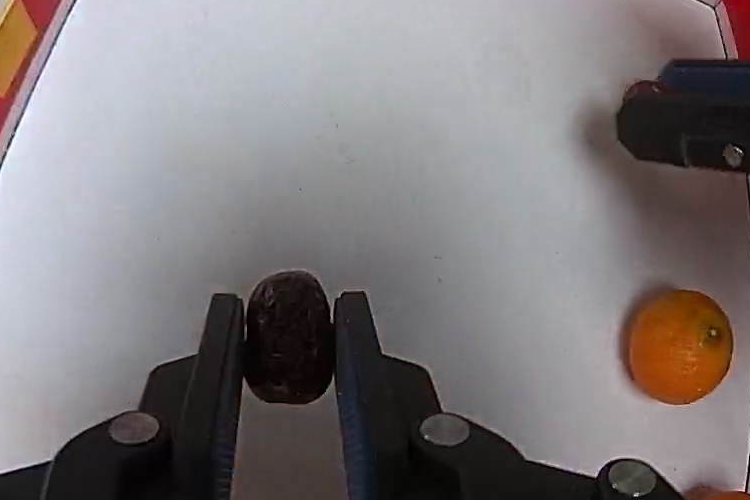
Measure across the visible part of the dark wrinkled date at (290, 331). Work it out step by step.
Real span: about 2.7 cm
Endpoints: (290, 270), (290, 405)
Apparent span = 405 - 270 = 135 px
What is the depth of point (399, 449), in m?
0.07
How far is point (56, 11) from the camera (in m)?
0.18
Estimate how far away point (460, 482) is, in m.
0.06
